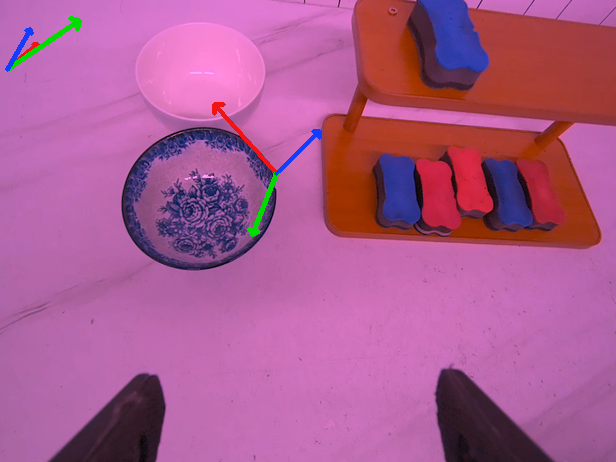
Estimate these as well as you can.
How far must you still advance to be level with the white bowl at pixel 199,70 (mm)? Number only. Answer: 320
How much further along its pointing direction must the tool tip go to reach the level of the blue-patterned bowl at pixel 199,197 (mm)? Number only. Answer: 221
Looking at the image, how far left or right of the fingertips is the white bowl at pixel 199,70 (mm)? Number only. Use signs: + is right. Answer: -96
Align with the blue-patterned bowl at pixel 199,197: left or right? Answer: left
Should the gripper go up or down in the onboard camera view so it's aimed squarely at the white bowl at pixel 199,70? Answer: up
